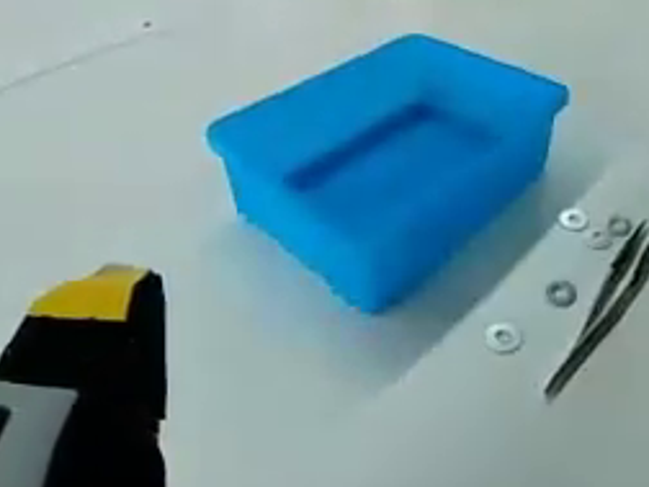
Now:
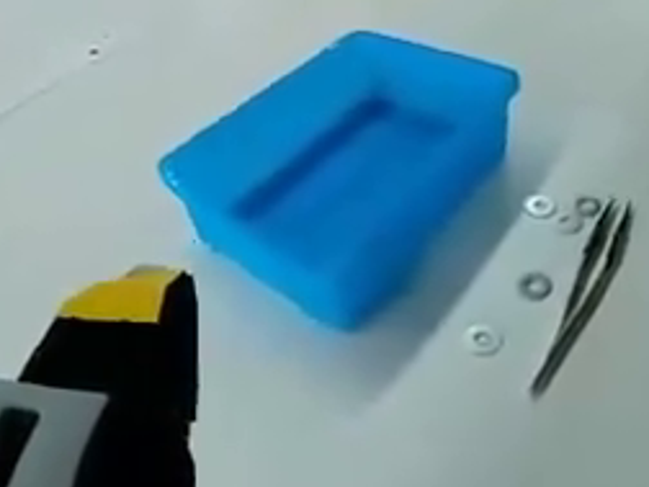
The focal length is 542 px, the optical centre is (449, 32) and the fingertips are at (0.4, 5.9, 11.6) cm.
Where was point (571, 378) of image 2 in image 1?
[587, 382]
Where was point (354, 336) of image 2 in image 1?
[379, 320]
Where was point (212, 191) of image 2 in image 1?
[256, 163]
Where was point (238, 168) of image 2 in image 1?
[284, 145]
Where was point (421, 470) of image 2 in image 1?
[429, 455]
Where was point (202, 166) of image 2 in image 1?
[249, 137]
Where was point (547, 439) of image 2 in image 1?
[560, 435]
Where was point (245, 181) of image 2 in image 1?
[290, 158]
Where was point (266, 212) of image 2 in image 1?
[307, 190]
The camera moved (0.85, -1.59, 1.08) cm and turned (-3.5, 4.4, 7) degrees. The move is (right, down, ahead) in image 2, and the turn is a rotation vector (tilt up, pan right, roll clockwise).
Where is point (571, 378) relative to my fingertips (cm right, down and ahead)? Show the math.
Match in image 1: (587, 382)
Lens distortion: significant, but it mostly cancels in the depth
Corrected for the turn = (587, 382) rotated by (3.5, -4.4, -7) degrees = (577, 315)
Parallax in y = 315 - 378 = -63 px
Pixels from centre = 315 - 32 = 283 px
Depth = (focal length × move down - pixels from centre × move ahead) / parallax = (542 × (-1.59) - 283 × 1.08) / (-63) = (-861.78 - 305.64) / (-63) = -1167.42 / (-63) = 18.5 cm
Right of the camera ≈ 5.0 cm
Down from the camera ≈ 14.1 cm
Offset = (right, down, depth) - fingertips = (5.0, 14.1, 18.5) - (0.4, 5.9, 11.6) = (4.6, 8.2, 6.9) cm
Between the fingers? no
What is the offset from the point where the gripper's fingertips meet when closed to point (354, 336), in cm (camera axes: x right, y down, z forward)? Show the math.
Match in image 1: (379, 320)
Lens distortion: too large to triangulate
Estimated depth ≈ 20.6 cm
Right of the camera ≈ -4.1 cm
Down from the camera ≈ 13.2 cm
Offset = (right, down, depth) - fingertips = (-4.1, 13.2, 20.6) - (0.4, 5.9, 11.6) = (-4.5, 7.3, 9.0) cm
Between the fingers? no
